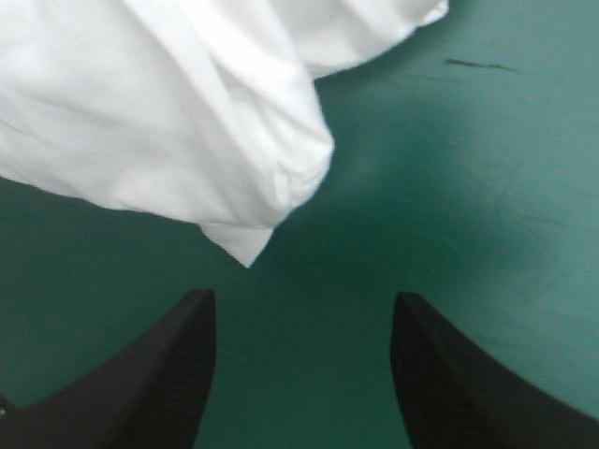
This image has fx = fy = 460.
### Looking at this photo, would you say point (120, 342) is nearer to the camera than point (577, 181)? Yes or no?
no

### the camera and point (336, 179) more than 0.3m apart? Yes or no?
no

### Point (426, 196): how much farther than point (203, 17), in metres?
0.050m more distance.

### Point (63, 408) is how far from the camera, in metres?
Point (63, 408) sits about 0.068m away.

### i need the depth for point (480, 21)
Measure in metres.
Estimated at 0.133m.

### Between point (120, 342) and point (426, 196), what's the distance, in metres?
It comes to 0.131m.

